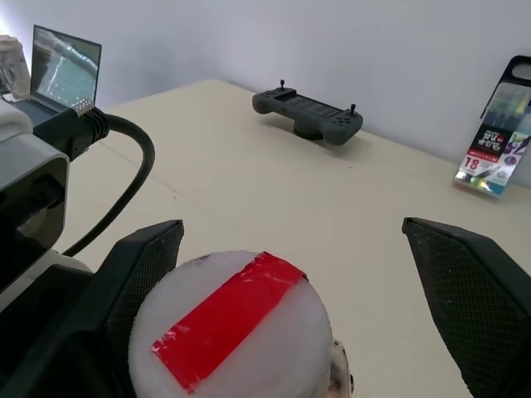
1. For this image, determine the depth of the red label strip. Measure in cm. Tell me briefly.
6.1cm.
2. Estimate the actual length of the red label strip. Measure in cm. Tell me briefly.
3.3cm end to end.
3. What's the grasp width for the red label strip, in cm? Tell me briefly.
Probably around 1.1cm.
